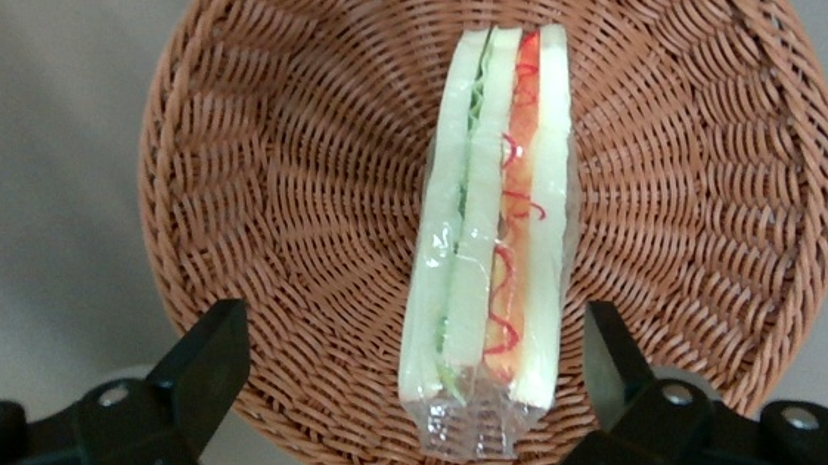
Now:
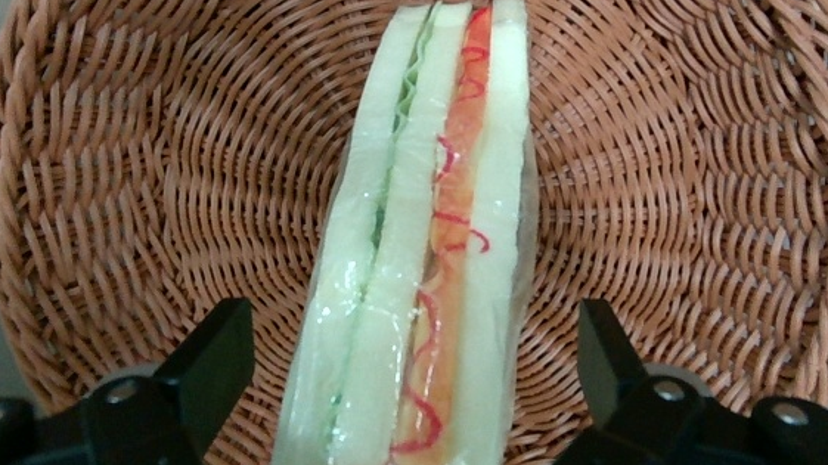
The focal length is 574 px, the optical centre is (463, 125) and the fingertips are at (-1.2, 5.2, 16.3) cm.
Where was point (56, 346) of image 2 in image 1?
[194, 297]
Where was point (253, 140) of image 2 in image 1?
[342, 137]
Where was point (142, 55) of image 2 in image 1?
[258, 69]
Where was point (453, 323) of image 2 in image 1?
[523, 267]
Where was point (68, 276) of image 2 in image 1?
[201, 244]
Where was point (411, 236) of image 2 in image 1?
[487, 208]
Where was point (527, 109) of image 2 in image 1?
[569, 113]
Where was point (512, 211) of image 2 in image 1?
[562, 190]
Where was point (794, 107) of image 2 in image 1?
[776, 111]
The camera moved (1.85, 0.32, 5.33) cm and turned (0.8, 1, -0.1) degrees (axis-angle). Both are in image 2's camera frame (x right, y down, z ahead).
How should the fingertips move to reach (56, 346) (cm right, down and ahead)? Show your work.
Same point in image 1: (194, 297)
Lens distortion: small
Corrected for the turn = (194, 297) rotated by (-0.8, -1, 0.1) degrees = (180, 307)
Disparity in x = 180 - 56 = 124 px
Pixels from centre = 180 - 463 = -283 px
Depth = (focal length * move right - pixels from centre * move ahead) / disparity = (574 * 1.85 - (-283) * 5.33) / 124 = (1061.9 - (-1508.39)) / 124 = 2570.29 / 124 = 20.7 cm
Right of the camera = (x - centre x) * depth / focal length = (56 - 463) * 20.7 / 574 = -14.7 cm
Down from the camera = (y - centre y) * depth / focal length = (346 - 125) * 20.7 / 574 = 8.0 cm
Offset = (right, down, depth) - fingertips = (-14.7, 8.0, 20.7) - (-1.2, 5.2, 16.3) = (-13.5, 2.8, 4.4) cm
Between the fingers? no
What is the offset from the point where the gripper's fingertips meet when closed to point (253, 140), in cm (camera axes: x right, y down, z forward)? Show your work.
Same point in image 1: (342, 137)
Lens distortion: small
Corrected for the turn = (342, 137) rotated by (-0.8, -1, 0.1) degrees = (331, 145)
Disparity in x = 331 - 253 = 78 px
Pixels from centre = 331 - 463 = -132 px
Depth = (focal length * move right - pixels from centre * move ahead) / disparity = (574 * 1.85 - (-132) * 5.33) / 78 = (1061.9 - (-703.56)) / 78 = 1765.46 / 78 = 22.6 cm
Right of the camera = (x - centre x) * depth / focal length = (253 - 463) * 22.6 / 574 = -8.3 cm
Down from the camera = (y - centre y) * depth / focal length = (140 - 125) * 22.6 / 574 = 0.6 cm
Offset = (right, down, depth) - fingertips = (-8.3, 0.6, 22.6) - (-1.2, 5.2, 16.3) = (-7.1, -4.6, 6.3) cm
Between the fingers? no
